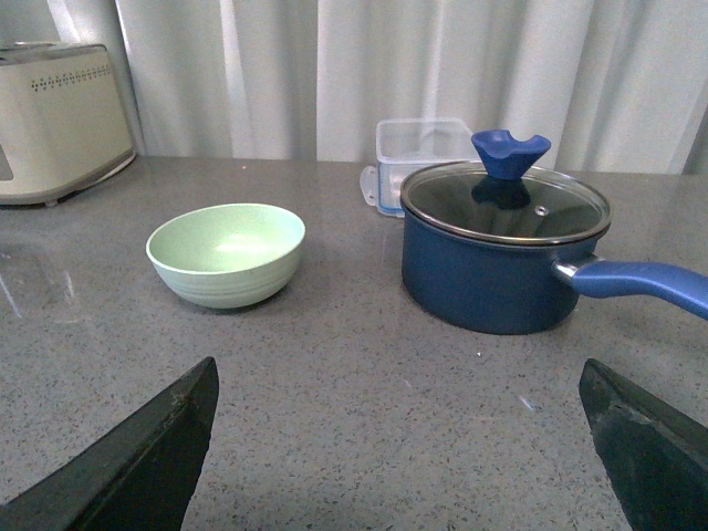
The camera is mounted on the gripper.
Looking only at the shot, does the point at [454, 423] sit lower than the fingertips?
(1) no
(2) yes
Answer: (2) yes
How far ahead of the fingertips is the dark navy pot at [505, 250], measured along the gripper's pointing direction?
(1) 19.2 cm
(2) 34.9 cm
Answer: (1) 19.2 cm
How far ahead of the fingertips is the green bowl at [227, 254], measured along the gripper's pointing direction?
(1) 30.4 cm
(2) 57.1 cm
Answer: (1) 30.4 cm
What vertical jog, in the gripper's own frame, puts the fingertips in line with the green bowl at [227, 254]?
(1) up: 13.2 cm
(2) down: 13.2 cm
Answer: (2) down: 13.2 cm
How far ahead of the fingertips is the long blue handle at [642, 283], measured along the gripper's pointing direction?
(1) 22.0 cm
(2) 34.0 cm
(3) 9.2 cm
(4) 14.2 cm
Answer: (4) 14.2 cm
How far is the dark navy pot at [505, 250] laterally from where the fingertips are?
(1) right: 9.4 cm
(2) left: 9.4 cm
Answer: (1) right: 9.4 cm
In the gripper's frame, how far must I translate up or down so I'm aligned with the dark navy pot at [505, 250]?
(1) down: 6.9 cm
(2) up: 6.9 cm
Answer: (1) down: 6.9 cm
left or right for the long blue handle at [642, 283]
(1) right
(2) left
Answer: (1) right
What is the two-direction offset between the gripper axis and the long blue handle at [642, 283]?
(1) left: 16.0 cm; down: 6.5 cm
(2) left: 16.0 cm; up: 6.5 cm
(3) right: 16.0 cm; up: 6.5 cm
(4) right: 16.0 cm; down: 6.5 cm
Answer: (4) right: 16.0 cm; down: 6.5 cm
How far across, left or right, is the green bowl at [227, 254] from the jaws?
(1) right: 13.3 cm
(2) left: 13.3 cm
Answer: (2) left: 13.3 cm
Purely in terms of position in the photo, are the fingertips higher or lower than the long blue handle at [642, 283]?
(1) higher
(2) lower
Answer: (2) lower
